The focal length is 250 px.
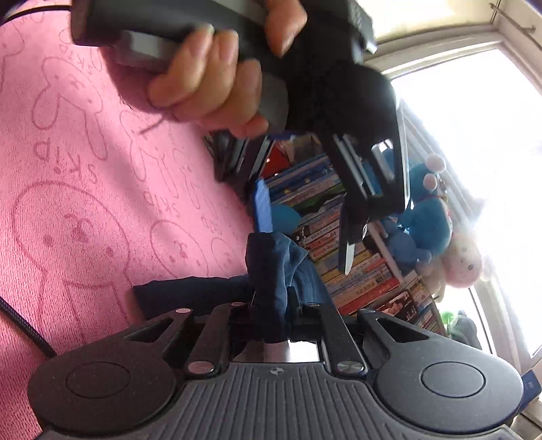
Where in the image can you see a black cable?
(20, 322)

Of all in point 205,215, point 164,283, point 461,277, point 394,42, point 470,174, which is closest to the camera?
point 164,283

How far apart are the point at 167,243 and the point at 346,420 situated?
175mm

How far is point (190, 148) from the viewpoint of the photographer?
0.38 metres

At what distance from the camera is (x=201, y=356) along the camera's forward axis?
0.06 metres

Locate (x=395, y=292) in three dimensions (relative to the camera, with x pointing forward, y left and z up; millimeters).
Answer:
(543, -279, -139)

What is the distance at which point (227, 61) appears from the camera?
79mm

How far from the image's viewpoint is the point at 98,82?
16.1cm

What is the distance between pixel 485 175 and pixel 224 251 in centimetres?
88.4

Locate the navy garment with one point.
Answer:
[271,267]

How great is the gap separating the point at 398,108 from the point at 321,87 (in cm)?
4.3

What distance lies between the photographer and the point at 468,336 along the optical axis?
1.645 feet

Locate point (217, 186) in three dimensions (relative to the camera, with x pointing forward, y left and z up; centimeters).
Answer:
(42.8, 10.3, 8.1)

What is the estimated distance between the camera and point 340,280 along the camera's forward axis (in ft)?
1.84

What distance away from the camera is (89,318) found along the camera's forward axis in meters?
0.08

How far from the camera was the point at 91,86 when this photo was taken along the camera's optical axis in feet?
0.49

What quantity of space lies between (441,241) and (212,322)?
23.67 inches

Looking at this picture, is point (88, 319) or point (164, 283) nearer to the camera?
point (88, 319)
